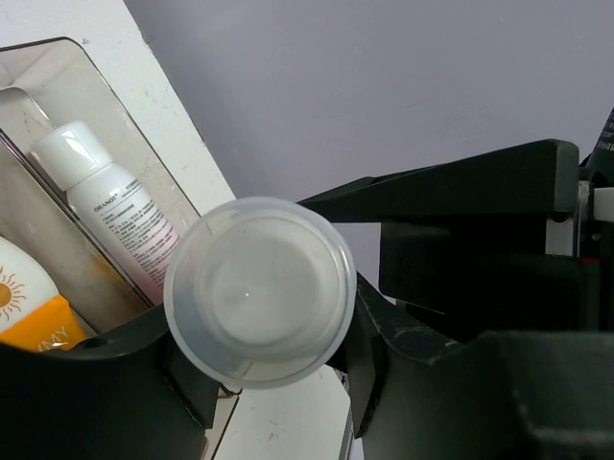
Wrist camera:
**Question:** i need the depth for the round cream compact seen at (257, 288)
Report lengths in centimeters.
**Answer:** Approx. 9.3 centimeters.

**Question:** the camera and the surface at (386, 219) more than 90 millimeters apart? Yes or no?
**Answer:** Yes.

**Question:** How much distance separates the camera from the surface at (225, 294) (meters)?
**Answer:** Approx. 0.092 meters.

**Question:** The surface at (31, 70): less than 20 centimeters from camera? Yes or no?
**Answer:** No.

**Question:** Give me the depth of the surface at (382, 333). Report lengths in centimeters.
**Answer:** Approx. 8.2 centimeters.

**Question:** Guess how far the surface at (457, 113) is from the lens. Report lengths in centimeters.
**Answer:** Approx. 36.8 centimeters.

